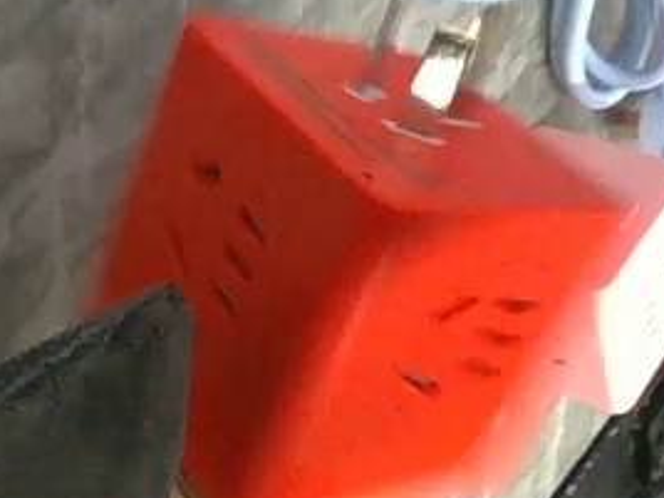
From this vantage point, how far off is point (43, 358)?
12.2 cm
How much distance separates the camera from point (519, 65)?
33.7 cm
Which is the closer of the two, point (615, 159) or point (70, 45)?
Point (70, 45)
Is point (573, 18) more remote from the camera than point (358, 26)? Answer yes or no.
Yes
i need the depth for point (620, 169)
33.2 cm
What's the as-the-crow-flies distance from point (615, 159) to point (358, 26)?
10.9 cm
